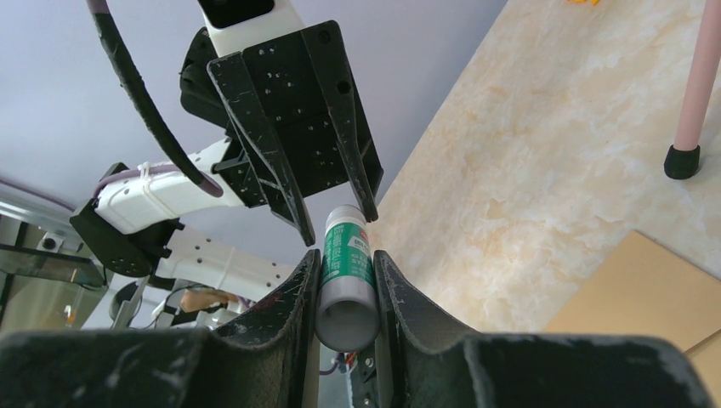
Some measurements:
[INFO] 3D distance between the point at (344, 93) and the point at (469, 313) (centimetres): 32.3
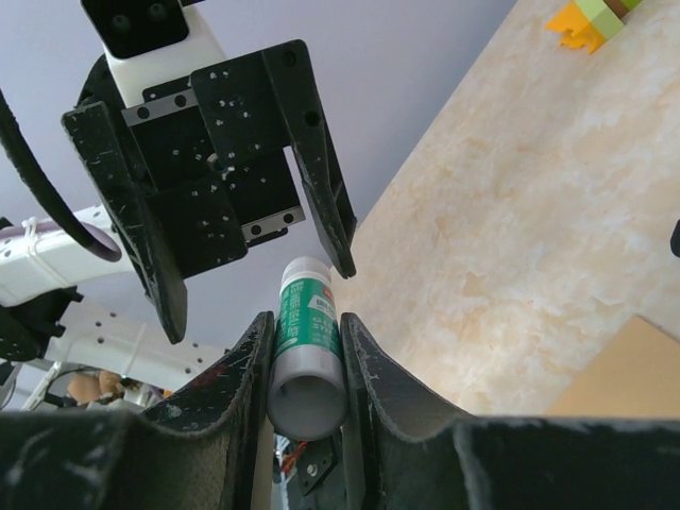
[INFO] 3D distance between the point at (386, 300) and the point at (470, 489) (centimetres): 59.5
